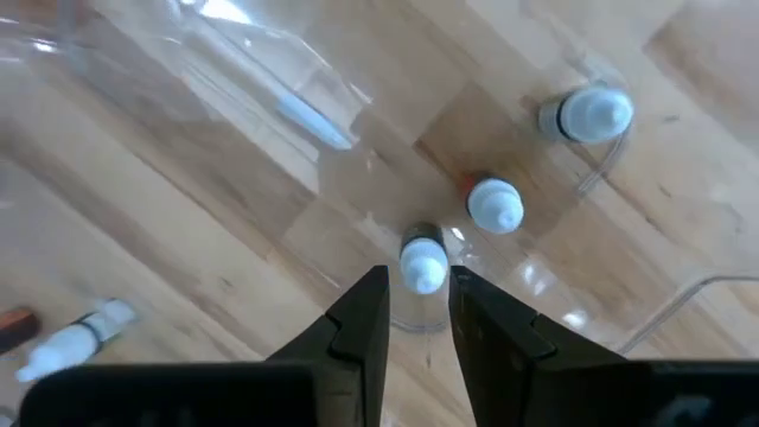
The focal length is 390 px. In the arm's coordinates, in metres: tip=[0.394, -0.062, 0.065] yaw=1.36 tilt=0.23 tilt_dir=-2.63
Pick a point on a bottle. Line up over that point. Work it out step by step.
Bottle: at (422, 261)
Going straight down, the gripper lands at: (428, 242)
Error right in the picture ≈ -0.002 m
Error up in the picture ≈ -0.006 m
Picture right, in the arm's axes = (cos(yaw), sin(yaw)) = (cos(1.36), sin(1.36)) = (0.209, 0.978)
Picture up, in the arm's axes = (-sin(yaw), cos(yaw)) = (-0.978, 0.209)
Move = error right × picture right + error up × picture up = -0.002 × (0.209, 0.978) + (-0.006) × (-0.978, 0.209) = (0.005, -0.003) m
Target = tip + move = (0.394, -0.062) + (0.005, -0.003) = (0.399, -0.065) m
Length of the move = √(0.005² + (-0.003)²) = 0.006 m
Lined up already (within 0.02 m)? 0.006 < 0.02, so yes
